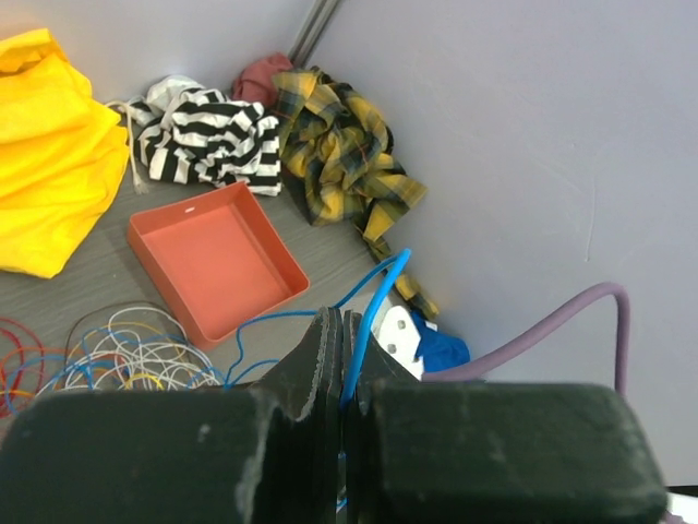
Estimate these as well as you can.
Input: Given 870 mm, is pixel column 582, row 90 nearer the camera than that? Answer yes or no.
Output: yes
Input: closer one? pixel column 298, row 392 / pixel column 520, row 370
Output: pixel column 298, row 392
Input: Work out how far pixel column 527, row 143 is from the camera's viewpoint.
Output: about 621 mm
